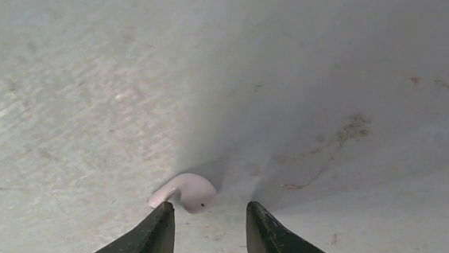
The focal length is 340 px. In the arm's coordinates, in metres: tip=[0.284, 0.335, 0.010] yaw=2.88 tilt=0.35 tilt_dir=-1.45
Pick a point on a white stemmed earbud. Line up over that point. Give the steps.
White stemmed earbud: at (196, 191)
Spot straight below the gripper: (209, 202)
Gap right in the picture ≈ -0.006 m
Gap up in the picture ≈ 0.006 m
Picture right, in the arm's axes = (cos(yaw), sin(yaw)) = (cos(2.88), sin(2.88)) = (-0.966, 0.259)
Picture up, in the arm's axes = (-sin(yaw), cos(yaw)) = (-0.259, -0.966)
Move = gap right × picture right + gap up × picture up = -0.006 × (-0.966, 0.259) + 0.006 × (-0.259, -0.966) = (0.004, -0.007) m
Target = tip + move = (0.284, 0.335) + (0.004, -0.007) = (0.288, 0.328) m
Distance to move = √(0.004² + (-0.007)²) = 0.008 m
Lined up before moving (within 0.02 m)? 0.008 < 0.02, so yes
